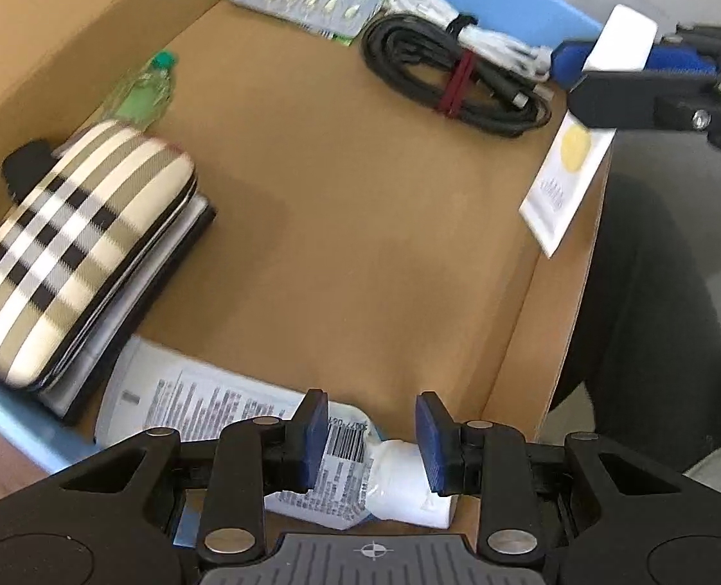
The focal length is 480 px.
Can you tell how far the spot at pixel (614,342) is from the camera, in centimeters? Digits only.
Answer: 35.7
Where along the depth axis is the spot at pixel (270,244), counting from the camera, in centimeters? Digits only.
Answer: 20.2
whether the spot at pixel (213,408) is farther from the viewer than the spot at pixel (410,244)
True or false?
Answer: false
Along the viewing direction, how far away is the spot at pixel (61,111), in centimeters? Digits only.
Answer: 18.4
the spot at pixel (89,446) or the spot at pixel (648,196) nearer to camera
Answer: spot at pixel (89,446)
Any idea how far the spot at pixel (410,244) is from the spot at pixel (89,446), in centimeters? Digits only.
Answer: 15.7
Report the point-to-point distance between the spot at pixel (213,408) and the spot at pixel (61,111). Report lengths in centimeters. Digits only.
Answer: 15.5
